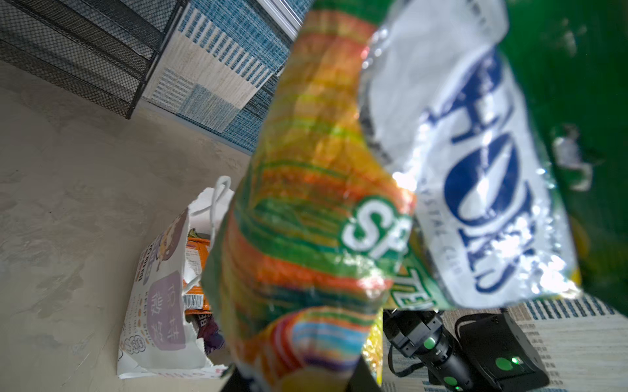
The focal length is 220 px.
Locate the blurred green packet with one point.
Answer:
[339, 203]

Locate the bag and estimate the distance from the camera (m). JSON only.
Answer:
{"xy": [159, 305], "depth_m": 0.246}

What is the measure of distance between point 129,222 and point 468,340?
0.578m

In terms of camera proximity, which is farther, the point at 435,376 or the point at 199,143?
the point at 199,143

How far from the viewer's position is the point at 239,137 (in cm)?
72.8

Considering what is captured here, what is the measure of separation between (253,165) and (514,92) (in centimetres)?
6.7

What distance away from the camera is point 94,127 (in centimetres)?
44.1

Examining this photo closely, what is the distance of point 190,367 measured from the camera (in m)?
0.219

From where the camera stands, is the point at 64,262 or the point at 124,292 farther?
the point at 124,292

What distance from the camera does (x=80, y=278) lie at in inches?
13.66

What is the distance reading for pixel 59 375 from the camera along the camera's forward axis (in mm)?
298

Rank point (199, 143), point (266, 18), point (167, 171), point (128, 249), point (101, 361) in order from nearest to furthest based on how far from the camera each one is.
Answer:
point (101, 361) → point (128, 249) → point (266, 18) → point (167, 171) → point (199, 143)

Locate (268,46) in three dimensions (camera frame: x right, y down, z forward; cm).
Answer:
(-7.6, -30.9, 50.4)

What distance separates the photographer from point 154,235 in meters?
0.445

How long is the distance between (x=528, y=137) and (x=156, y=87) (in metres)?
0.678

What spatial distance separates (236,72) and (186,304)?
48.9 centimetres

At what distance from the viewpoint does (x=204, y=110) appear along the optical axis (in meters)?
0.620

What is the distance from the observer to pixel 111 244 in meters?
0.390

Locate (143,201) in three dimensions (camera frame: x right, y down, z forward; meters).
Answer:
(-0.326, 0.023, 0.454)
